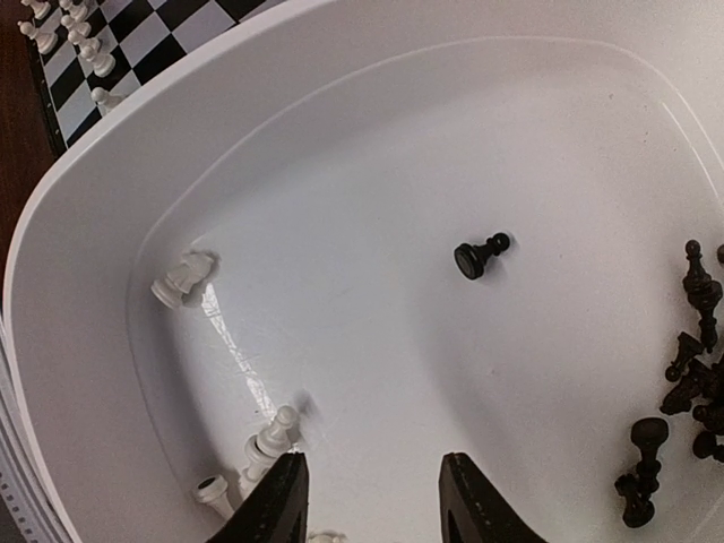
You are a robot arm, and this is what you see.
The depth of the surface at (571, 363) is one hundred fifty-four millimetres.
The distance from the camera to the surface at (449, 171) is one hundred sixty-seven millimetres.
The surface at (360, 363) has a depth from the camera of one hundred sixty-five millimetres.
